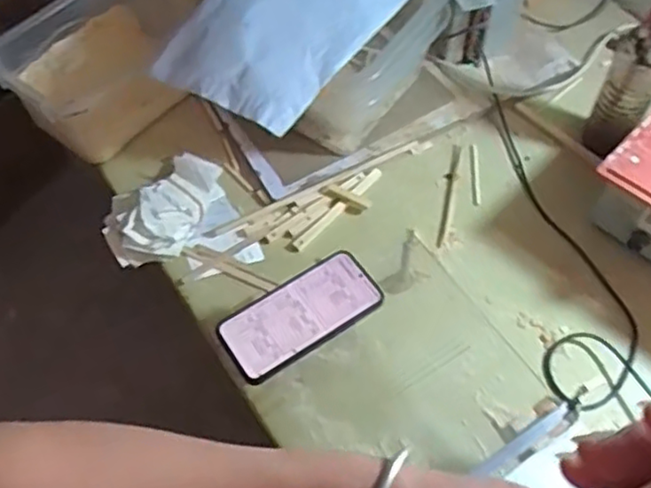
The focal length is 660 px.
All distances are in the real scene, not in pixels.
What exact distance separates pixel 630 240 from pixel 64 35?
0.818m

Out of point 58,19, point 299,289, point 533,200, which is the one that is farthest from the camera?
point 58,19

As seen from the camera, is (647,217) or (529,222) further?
(529,222)

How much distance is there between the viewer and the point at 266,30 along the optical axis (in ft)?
2.555

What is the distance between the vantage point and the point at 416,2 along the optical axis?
0.788 metres

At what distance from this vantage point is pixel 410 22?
77.7cm

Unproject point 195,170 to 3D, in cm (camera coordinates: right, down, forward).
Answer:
(-17.6, -9.9, 90.0)

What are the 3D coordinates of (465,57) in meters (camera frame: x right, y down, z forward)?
(0.199, -0.266, 0.946)

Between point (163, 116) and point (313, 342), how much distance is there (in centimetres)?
48.1

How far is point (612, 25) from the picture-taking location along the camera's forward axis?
3.247 ft

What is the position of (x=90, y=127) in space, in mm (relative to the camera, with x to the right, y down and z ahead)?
(-326, -162, 923)

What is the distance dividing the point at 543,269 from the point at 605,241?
0.264 feet

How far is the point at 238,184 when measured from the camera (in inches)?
35.67

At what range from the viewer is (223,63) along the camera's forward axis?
75.3cm

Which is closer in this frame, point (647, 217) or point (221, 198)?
point (647, 217)

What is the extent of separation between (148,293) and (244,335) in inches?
42.44

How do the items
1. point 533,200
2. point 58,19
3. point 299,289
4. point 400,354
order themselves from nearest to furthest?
point 299,289
point 400,354
point 533,200
point 58,19

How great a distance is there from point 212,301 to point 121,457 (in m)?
0.473

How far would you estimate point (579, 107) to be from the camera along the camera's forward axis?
93.0 centimetres

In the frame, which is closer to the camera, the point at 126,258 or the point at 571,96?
the point at 126,258

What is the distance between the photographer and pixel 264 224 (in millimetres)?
870

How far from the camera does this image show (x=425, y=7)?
78.0 cm

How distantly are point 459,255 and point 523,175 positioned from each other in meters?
0.144
